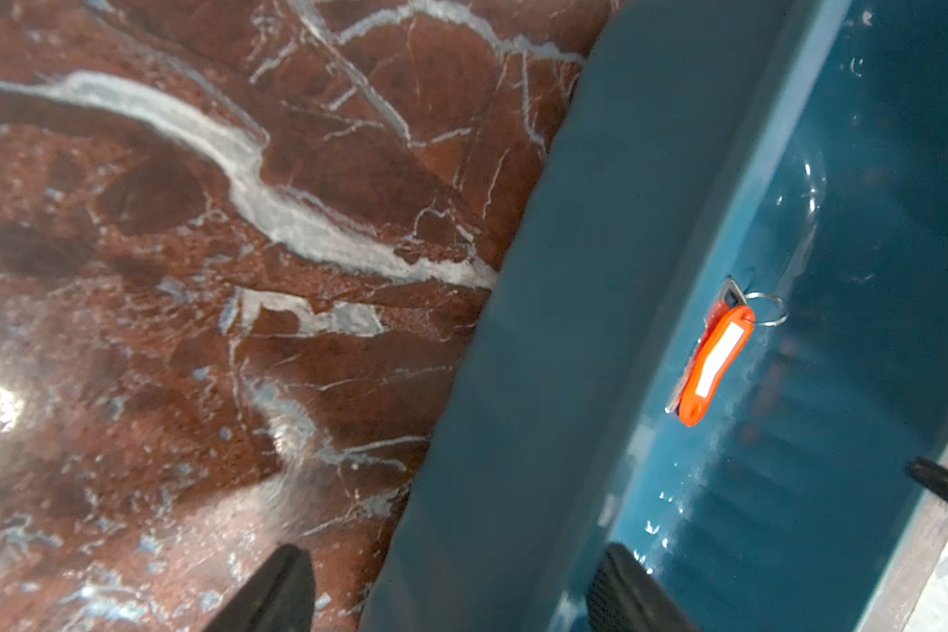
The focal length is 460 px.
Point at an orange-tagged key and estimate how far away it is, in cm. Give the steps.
Pixel: (732, 331)
Edge pixels: (680, 418), (746, 305)
Size in pixels = √((746 − 680)² + (418 − 305)²) = 131 px
Physical size ≈ 4.8 cm
Distance from the camera = focal length × physical size ÷ size in pixels = 460 × 4.8 ÷ 131 = 16.9 cm
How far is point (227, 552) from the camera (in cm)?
11.1
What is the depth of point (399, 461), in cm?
12.9
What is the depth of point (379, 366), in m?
0.12
